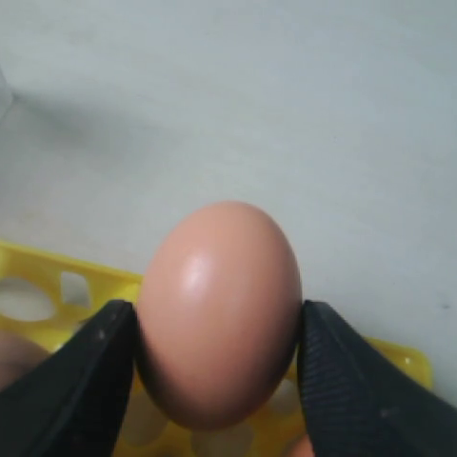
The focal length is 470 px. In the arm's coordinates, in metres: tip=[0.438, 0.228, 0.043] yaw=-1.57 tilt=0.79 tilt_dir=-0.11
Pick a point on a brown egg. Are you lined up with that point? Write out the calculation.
Brown egg: at (219, 307)
Where the gripper would land if it went straight down: (219, 332)
Offset right in the picture ≈ -0.003 m
Offset up in the picture ≈ 0.002 m
Picture right, in the arm's axes = (cos(yaw), sin(yaw)) = (cos(-1.57), sin(-1.57)) = (0.001, -1.000)
Picture up, in the arm's axes = (-sin(yaw), cos(yaw)) = (1.000, 0.001)
Move = offset right * picture right + offset up * picture up = -0.003 * (0.001, -1.000) + 0.002 * (1.000, 0.001) = (0.002, 0.003) m
Goal = tip + move = (0.438, 0.228) + (0.002, 0.003) = (0.440, 0.231) m
Distance to move = sqrt(0.002^2 + 0.003^2) = 0.004 m
Lined up (within 0.02 m)? 0.004 < 0.02, so yes
